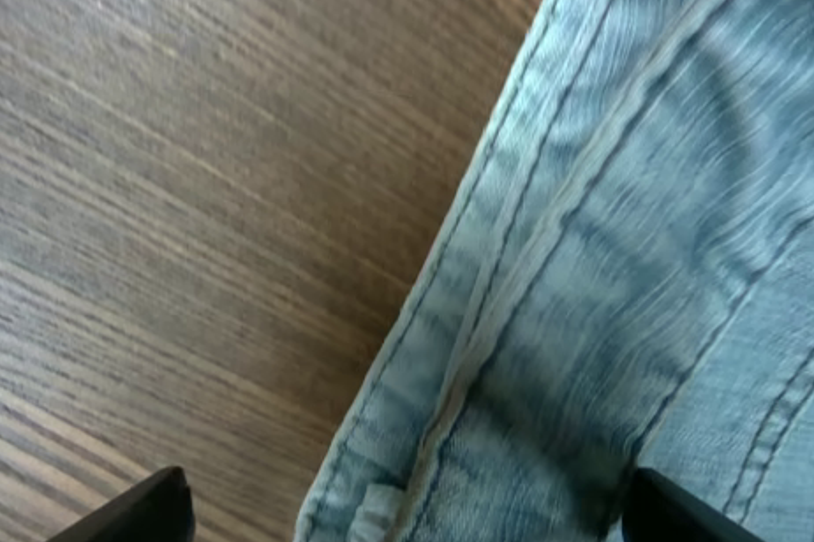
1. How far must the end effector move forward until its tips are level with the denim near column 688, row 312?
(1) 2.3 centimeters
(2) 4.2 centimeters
2
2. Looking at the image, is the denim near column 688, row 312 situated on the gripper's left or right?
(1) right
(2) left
1
